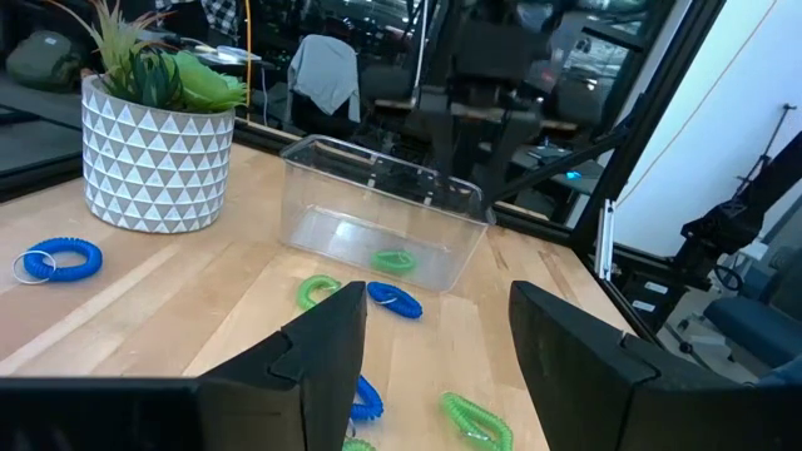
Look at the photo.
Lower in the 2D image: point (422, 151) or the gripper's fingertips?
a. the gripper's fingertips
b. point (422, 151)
a
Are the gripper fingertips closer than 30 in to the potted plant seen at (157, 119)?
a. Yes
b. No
a
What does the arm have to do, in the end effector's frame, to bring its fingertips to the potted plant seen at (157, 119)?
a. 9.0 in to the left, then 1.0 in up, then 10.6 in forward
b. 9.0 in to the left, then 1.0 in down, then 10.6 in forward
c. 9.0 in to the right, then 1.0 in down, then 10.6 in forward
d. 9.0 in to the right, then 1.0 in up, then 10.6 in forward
a
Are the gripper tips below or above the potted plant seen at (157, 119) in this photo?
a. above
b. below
b
